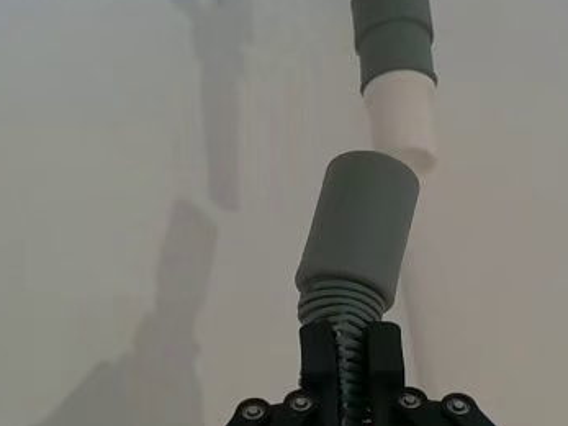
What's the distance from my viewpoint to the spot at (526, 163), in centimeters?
Relative to the camera, the spot at (526, 163) sits at a depth of 48.2 cm.
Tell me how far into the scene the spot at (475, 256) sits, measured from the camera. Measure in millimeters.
Relative to the camera, the spot at (475, 256) sits at a depth of 469 mm.
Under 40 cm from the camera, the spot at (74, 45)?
yes
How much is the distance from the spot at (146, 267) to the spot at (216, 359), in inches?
The spot at (216, 359) lies at a distance from the spot at (146, 267) of about 2.0 in.
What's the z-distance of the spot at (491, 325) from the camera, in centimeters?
From the lens, the spot at (491, 325) is about 45.3 cm away.
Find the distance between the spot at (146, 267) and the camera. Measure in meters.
The spot at (146, 267) sits 0.265 m from the camera.
